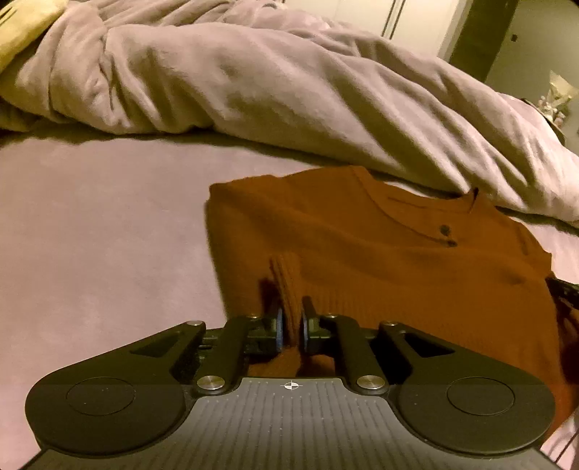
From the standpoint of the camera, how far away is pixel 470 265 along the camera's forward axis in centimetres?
22.5

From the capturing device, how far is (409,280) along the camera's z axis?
20.8 centimetres

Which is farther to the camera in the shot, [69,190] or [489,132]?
[489,132]

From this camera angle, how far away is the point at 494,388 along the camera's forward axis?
49 mm

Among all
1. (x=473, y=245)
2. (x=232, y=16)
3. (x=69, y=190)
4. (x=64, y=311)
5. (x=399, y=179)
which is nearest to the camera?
(x=64, y=311)

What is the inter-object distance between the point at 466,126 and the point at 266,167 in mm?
275

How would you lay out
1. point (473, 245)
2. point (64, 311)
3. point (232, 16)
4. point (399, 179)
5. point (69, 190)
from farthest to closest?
point (232, 16) > point (399, 179) > point (473, 245) > point (69, 190) > point (64, 311)

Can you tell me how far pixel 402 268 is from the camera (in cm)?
21.3

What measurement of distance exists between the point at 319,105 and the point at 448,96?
202 millimetres

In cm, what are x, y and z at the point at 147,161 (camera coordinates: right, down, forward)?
(-15.1, -8.6, 25.2)

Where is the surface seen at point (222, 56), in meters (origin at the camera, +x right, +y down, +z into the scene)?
(-0.074, -0.200, 0.238)

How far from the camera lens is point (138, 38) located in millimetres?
225

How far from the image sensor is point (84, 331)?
0.457 feet

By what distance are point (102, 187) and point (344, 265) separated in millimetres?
235

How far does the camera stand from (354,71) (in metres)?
0.265

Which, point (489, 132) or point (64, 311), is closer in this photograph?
point (64, 311)

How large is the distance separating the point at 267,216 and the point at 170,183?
0.364 feet

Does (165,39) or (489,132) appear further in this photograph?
(489,132)

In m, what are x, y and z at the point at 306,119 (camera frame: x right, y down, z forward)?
(0.016, -0.129, 0.266)

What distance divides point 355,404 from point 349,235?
168 millimetres

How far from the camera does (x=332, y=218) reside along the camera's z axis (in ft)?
0.775

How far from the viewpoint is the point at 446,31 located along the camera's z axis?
130.6 centimetres

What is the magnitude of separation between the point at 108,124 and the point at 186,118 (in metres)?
0.099
